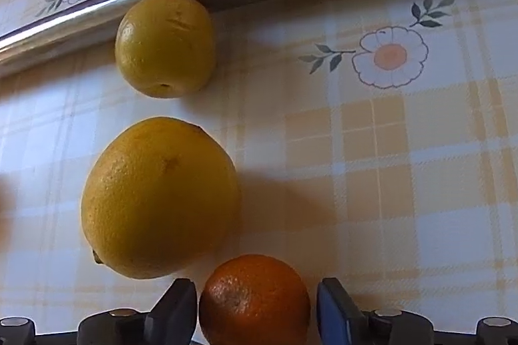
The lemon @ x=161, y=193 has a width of 60 mm.
